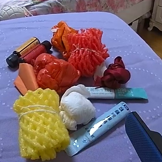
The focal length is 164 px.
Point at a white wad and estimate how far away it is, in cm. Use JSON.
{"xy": [77, 108], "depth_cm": 16.2}
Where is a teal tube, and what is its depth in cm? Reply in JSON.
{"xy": [117, 92], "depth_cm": 20.2}
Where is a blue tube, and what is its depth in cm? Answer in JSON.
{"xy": [99, 128], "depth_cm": 16.6}
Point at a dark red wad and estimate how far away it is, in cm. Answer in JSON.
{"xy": [116, 73], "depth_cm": 19.2}
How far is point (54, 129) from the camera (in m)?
0.137
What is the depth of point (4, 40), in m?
0.343
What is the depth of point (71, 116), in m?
0.162
